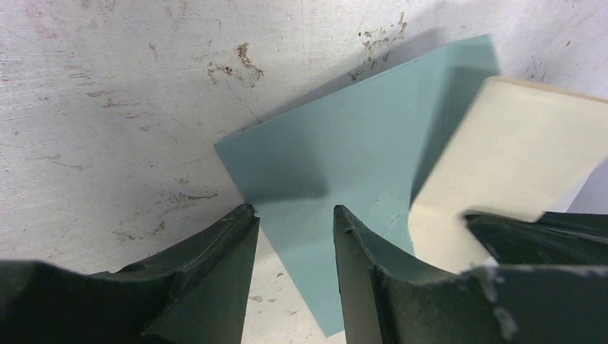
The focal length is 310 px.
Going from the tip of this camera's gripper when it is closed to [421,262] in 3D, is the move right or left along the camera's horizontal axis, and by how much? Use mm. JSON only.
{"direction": "right", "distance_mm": 36}

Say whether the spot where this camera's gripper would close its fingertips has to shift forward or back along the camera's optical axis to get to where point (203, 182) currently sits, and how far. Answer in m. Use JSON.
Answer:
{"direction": "back", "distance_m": 0.018}

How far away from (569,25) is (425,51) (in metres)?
0.157

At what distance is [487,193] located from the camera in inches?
6.88

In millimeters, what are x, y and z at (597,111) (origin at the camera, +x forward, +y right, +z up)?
(126, 121, 26)

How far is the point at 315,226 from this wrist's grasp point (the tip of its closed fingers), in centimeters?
3.8

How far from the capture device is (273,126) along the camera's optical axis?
0.442 ft

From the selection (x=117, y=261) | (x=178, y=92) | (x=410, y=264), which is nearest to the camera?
(x=410, y=264)

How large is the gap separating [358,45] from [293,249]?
116mm

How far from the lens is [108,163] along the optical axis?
0.352ft

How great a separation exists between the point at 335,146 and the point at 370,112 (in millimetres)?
25

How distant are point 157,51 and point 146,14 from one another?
1.1 cm

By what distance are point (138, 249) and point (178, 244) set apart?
50 millimetres

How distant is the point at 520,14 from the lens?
0.191m

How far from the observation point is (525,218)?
175 mm

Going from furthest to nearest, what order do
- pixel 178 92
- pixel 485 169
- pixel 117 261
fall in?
pixel 485 169
pixel 117 261
pixel 178 92

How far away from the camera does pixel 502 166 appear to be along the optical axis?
158 mm

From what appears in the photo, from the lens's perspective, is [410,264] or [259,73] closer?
[410,264]

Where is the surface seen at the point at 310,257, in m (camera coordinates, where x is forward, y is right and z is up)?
(0.198, 0.005, -0.052)

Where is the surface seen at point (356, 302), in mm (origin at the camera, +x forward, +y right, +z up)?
(81, 14, -33)

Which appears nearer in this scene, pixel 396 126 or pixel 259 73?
pixel 259 73

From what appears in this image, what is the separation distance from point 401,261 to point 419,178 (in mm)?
136

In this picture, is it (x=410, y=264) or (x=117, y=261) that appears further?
(x=117, y=261)

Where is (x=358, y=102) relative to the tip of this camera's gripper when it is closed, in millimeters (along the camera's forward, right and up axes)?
(2, 32, 52)

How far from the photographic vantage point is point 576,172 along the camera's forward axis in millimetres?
145

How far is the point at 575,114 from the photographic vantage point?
0.424 ft

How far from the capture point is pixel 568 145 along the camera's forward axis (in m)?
0.139
